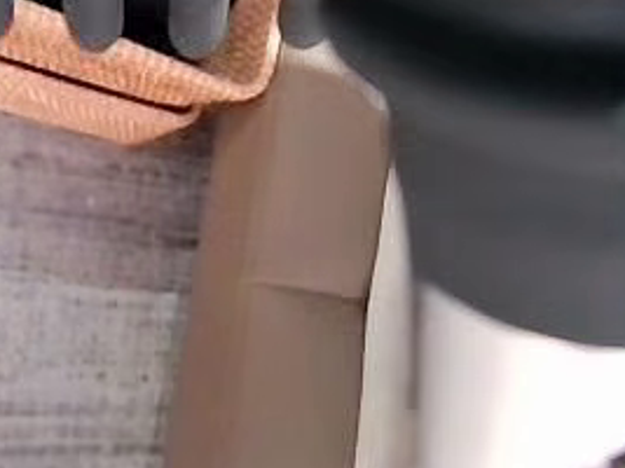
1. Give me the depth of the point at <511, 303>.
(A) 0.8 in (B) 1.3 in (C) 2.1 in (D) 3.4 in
(D)
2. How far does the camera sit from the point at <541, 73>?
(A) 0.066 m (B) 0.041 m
(A)
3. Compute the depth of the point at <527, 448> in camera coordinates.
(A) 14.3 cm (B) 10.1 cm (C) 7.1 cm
(B)
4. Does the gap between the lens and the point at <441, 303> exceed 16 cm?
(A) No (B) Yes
(A)
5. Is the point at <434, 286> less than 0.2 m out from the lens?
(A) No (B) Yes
(B)
